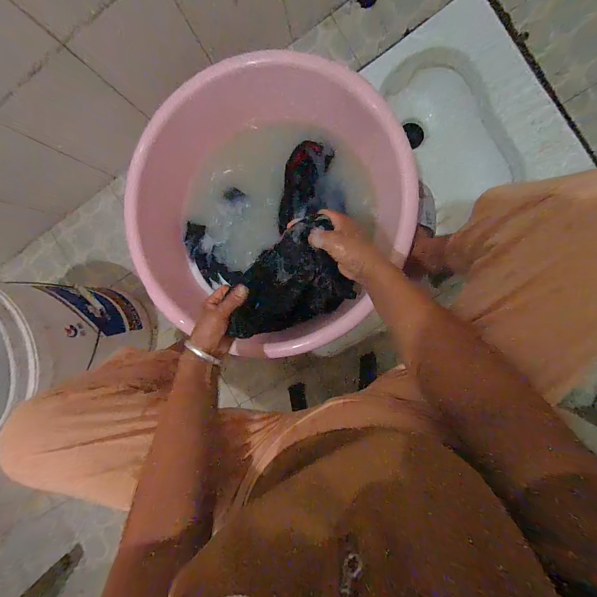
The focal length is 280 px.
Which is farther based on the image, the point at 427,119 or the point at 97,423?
the point at 427,119

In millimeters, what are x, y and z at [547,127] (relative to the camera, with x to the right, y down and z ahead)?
(564, -387, 640)

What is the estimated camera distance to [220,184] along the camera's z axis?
693mm

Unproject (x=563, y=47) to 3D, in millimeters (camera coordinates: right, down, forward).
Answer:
(586, -555, 625)

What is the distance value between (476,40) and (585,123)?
310 mm

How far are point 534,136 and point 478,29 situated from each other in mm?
275

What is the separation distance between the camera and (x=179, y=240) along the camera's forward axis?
0.691m

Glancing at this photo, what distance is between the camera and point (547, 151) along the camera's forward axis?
65.8 centimetres

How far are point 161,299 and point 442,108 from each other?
891 mm

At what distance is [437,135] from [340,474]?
937 millimetres

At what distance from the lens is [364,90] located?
548 millimetres

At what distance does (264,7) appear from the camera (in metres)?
0.595

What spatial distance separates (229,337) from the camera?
452 millimetres

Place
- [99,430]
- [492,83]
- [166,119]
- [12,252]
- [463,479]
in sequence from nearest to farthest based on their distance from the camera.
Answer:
[463,479], [99,430], [166,119], [492,83], [12,252]

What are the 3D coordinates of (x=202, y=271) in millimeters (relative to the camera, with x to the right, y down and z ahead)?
(-246, -70, 724)

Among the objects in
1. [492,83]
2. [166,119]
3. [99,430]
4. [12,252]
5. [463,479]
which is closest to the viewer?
[463,479]

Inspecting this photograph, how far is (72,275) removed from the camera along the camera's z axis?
876 mm

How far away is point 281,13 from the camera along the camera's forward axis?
2.037 feet

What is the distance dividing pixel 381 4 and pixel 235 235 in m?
0.639

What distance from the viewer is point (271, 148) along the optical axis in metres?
0.678

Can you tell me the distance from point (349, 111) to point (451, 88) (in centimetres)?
37.4

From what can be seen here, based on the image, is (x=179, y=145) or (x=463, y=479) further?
(x=179, y=145)

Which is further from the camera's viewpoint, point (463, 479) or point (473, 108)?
point (473, 108)
